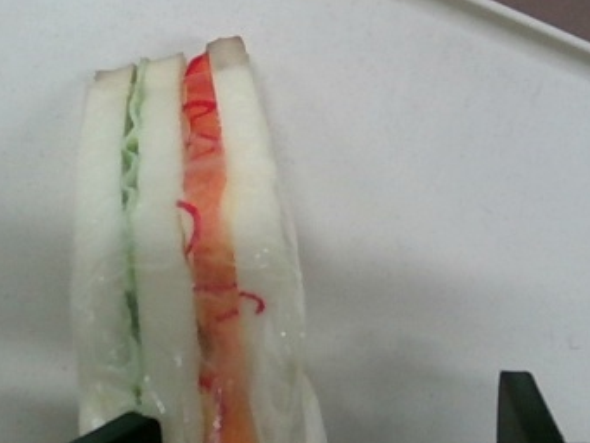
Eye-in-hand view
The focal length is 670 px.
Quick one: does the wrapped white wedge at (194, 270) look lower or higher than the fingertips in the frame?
Higher

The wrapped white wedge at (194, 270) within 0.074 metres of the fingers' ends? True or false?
True

